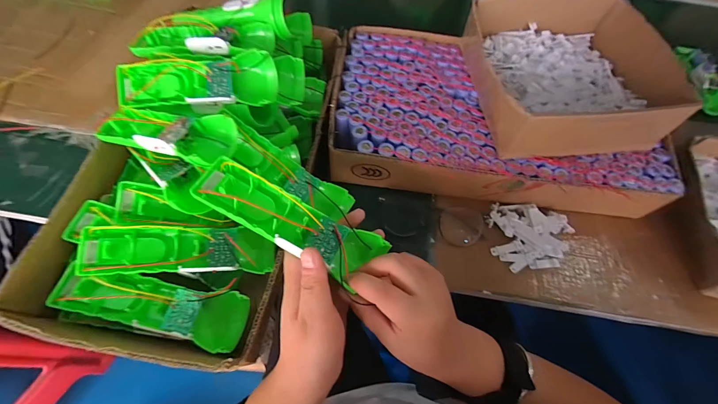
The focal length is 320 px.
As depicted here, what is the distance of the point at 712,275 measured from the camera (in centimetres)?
37.4

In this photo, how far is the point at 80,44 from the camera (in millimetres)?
496

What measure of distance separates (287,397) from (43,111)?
20.24 inches

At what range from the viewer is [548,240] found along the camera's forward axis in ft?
1.295

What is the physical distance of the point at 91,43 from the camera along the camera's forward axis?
0.497 meters

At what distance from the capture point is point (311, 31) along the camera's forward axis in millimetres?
433

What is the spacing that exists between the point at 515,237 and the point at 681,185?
0.186 meters

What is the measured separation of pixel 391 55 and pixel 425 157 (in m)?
0.173

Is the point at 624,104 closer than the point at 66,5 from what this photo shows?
Yes

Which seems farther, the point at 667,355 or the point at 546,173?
the point at 667,355

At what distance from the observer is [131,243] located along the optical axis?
29.2 cm

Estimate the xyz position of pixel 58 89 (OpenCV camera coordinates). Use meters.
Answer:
(-0.432, -0.162, 0.461)

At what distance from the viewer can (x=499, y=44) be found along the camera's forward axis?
1.379 feet

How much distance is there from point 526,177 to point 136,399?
1.132m

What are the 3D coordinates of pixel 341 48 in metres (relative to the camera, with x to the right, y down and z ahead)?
(-0.023, -0.202, 0.423)

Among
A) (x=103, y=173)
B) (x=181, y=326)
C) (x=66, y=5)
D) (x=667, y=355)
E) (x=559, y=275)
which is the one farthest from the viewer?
(x=667, y=355)

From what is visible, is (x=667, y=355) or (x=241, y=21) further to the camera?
(x=667, y=355)

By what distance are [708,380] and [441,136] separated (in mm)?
1054

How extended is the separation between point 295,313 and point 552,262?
12.53 inches

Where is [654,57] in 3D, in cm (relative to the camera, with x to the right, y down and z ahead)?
(36.6, -17.9, 39.8)

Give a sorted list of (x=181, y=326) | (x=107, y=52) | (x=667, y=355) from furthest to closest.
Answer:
(x=667, y=355), (x=107, y=52), (x=181, y=326)

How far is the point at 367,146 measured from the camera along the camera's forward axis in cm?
36.5

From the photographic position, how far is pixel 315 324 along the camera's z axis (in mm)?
226
